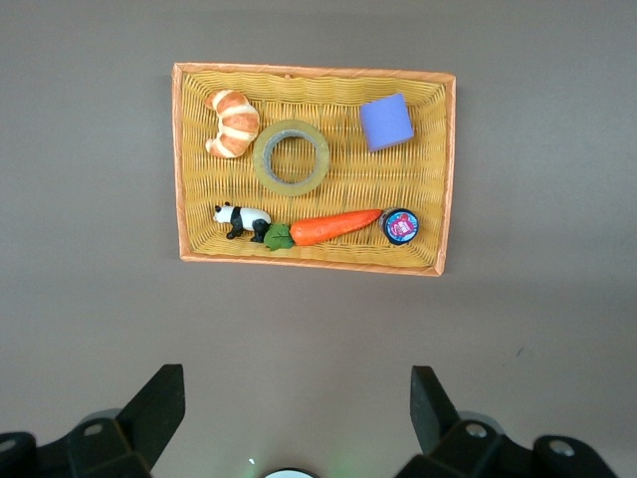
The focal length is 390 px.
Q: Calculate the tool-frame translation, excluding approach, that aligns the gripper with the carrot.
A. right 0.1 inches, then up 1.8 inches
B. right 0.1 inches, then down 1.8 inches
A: A. right 0.1 inches, then up 1.8 inches
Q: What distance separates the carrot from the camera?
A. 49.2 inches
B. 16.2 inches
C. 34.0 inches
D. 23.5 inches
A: D. 23.5 inches
